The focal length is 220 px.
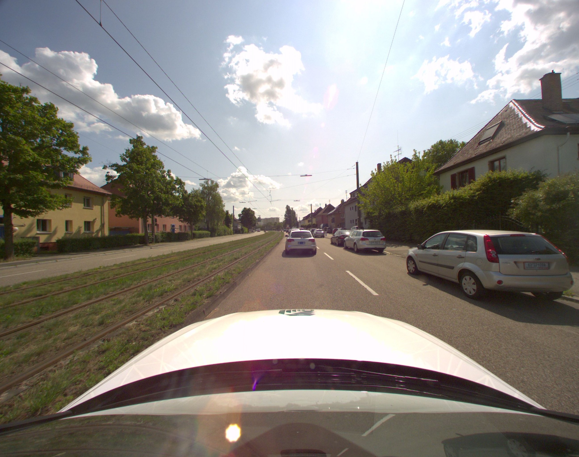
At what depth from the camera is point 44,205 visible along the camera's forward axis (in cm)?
1415

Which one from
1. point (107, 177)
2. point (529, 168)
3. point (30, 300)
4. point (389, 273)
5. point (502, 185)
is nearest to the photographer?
point (30, 300)

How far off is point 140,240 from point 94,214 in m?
5.80

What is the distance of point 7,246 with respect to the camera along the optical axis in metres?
14.1

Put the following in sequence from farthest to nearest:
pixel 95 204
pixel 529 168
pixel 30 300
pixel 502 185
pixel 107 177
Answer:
1. pixel 95 204
2. pixel 107 177
3. pixel 529 168
4. pixel 502 185
5. pixel 30 300

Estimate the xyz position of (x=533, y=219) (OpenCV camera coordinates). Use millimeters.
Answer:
(9364, -319, 8472)

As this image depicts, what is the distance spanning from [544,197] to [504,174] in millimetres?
5873

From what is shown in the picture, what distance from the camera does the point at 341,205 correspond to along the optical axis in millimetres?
63388

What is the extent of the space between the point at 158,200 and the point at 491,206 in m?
31.3

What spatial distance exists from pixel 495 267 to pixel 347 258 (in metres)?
6.87

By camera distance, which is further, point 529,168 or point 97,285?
point 529,168

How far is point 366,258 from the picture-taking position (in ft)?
35.1

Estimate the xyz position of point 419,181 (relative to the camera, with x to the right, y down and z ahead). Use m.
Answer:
(12.83, -4.57, 22.09)

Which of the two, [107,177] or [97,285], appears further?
[107,177]

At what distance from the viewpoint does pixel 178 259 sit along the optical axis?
1093 cm

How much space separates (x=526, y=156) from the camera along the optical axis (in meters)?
14.0

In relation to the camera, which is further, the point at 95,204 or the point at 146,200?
the point at 95,204

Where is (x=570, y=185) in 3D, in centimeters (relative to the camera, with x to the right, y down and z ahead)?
(1035, -155, 809)

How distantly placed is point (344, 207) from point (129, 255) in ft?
143

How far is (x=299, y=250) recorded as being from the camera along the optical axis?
464 inches

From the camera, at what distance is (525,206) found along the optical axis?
879 centimetres

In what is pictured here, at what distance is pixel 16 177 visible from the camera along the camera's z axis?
13042 millimetres

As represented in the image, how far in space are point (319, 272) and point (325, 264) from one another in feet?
5.11
